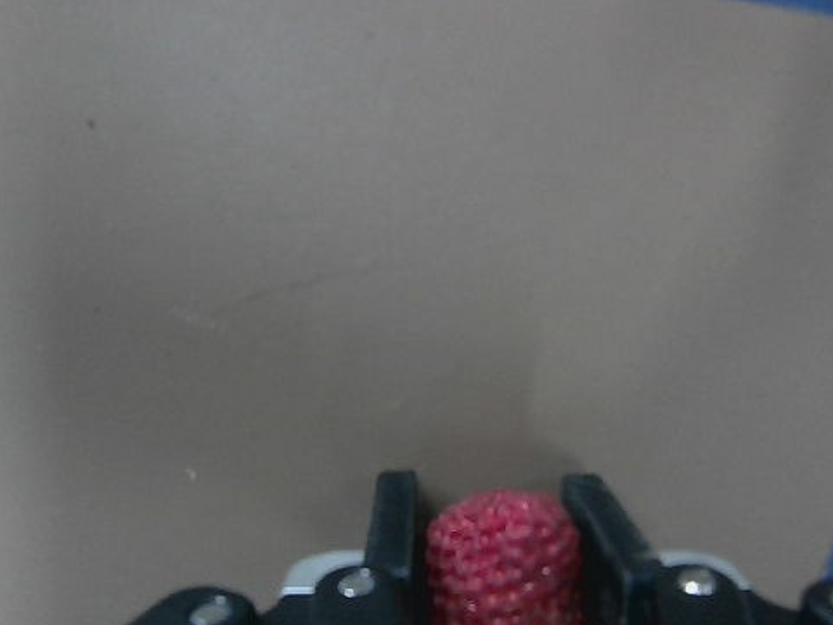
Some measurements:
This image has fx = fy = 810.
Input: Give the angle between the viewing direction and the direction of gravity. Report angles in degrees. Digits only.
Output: 17
